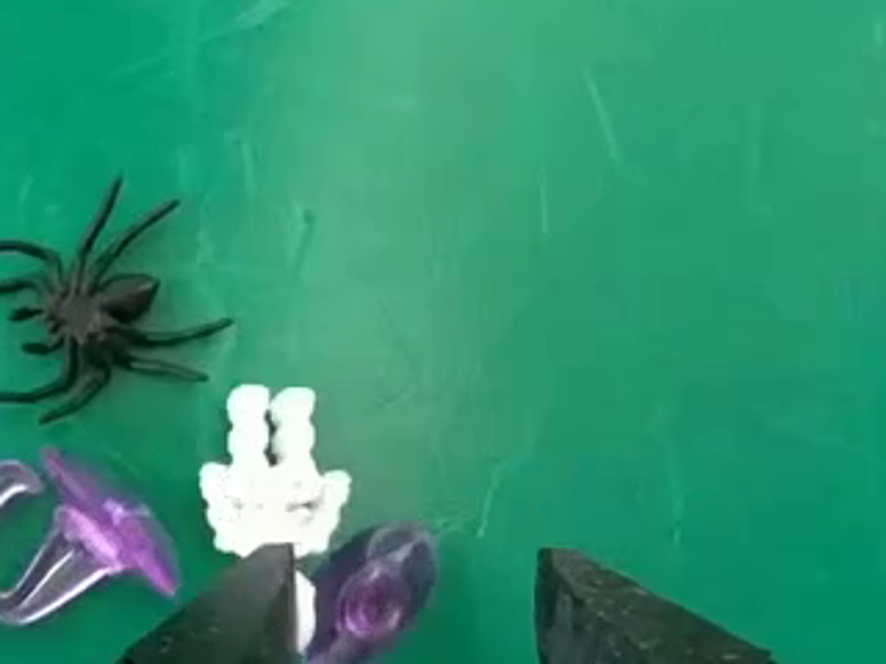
Operator: Suppose the image is mirrored top-to-bottom; is the black spider at (87,311) then positioned higher in it than the white skeleton at (272,488)?
Robot: No
Operator: Looking at this photo, which side of the white skeleton at (272,488) holds the black spider at (87,311), left or right?
Robot: Left
Operator: Camera's view: is leftward or rightward the way to push the black spider at (87,311) so it ends up touching the white skeleton at (272,488)?
Robot: Rightward
